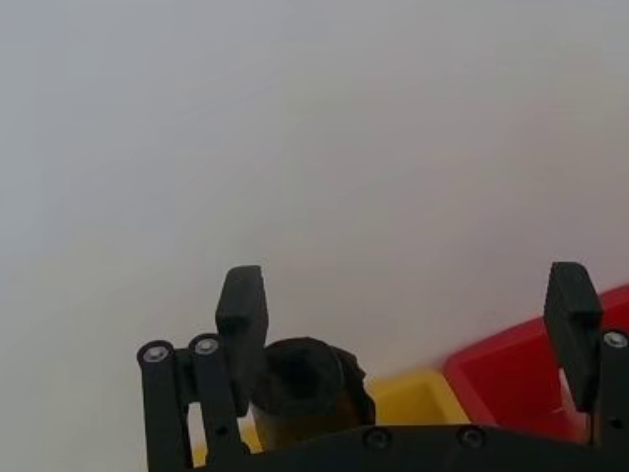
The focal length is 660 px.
How far off is the spot at pixel (x=122, y=27) from whoever took this picture?
a: 191 mm b: 128 mm c: 283 mm
c

How far off is the spot at pixel (x=187, y=302) from whoever took this picture?
a: 479 mm b: 340 mm c: 676 mm
b

How far off is the spot at pixel (x=27, y=397) from whoever took this picture?
a: 42 mm b: 171 mm c: 85 mm d: 343 mm
d

How far off is the spot at pixel (x=356, y=74) from whoever took this picture?
a: 1484 mm b: 314 mm c: 683 mm
b

How far off is the spot at pixel (x=202, y=17) from whoever took this picture?
a: 289 mm b: 1469 mm c: 855 mm d: 497 mm
a

